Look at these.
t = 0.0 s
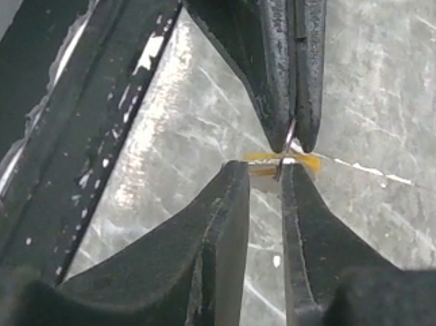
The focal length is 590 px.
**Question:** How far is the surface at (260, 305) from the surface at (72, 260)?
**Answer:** 133 millimeters

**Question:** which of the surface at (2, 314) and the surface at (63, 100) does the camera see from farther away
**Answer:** the surface at (63, 100)

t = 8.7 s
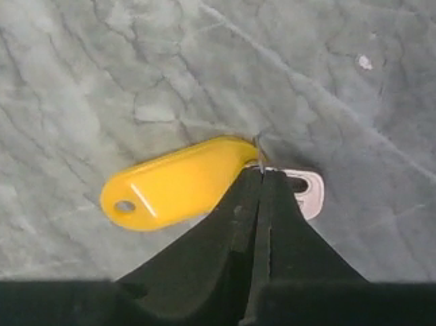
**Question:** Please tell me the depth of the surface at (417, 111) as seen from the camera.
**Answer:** 138 millimeters

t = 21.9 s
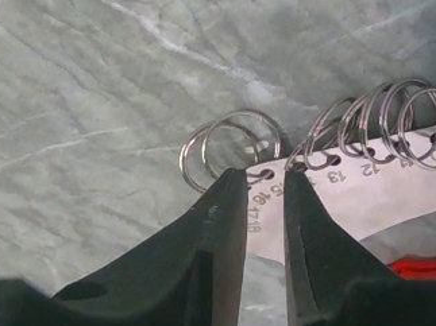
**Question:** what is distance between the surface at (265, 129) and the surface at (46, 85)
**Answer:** 65 millimeters

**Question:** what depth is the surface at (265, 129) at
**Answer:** 175 millimeters

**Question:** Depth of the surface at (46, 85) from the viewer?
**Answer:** 176 millimeters

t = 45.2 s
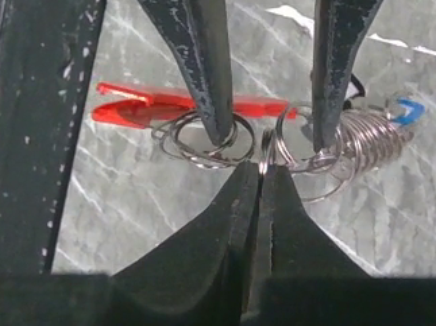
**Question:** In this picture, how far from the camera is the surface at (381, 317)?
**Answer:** 32 millimeters

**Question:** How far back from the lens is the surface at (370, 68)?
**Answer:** 347 millimeters

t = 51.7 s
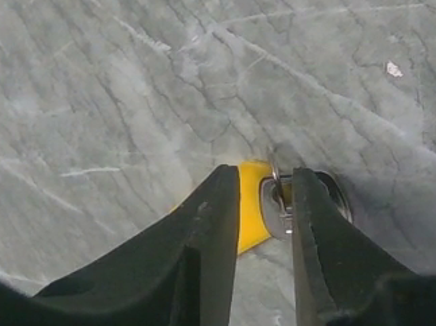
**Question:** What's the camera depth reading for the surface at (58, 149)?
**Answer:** 214 millimeters

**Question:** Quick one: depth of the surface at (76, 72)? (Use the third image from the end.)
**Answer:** 172 millimeters

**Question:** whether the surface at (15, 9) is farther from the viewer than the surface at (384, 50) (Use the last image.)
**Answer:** yes

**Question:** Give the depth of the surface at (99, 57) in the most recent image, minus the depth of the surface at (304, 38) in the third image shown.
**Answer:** 30 millimeters

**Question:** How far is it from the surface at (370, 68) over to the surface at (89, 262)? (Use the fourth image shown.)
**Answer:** 231 millimeters

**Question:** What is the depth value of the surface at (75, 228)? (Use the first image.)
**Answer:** 433 millimeters

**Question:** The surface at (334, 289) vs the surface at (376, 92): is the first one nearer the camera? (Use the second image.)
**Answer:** yes

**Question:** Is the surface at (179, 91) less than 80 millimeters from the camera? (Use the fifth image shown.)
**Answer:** no

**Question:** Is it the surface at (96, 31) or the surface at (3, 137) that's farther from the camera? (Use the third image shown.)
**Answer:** the surface at (3, 137)

